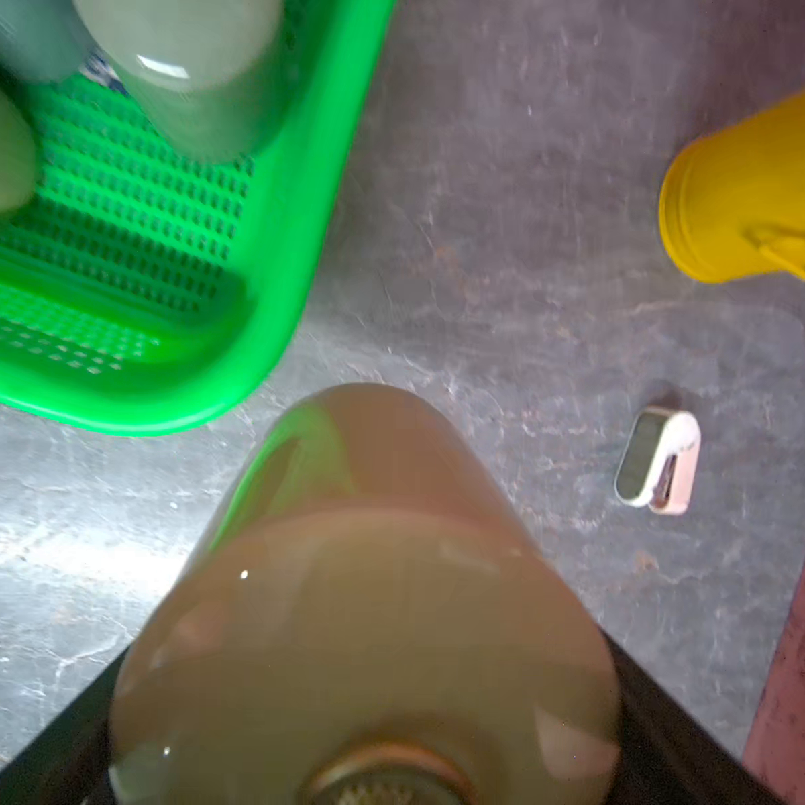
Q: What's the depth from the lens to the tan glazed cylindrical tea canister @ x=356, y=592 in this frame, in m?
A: 0.061
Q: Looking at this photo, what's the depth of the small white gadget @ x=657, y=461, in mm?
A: 296
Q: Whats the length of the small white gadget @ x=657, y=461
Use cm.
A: 6.3
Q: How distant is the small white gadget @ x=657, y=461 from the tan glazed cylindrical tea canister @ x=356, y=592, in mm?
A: 305
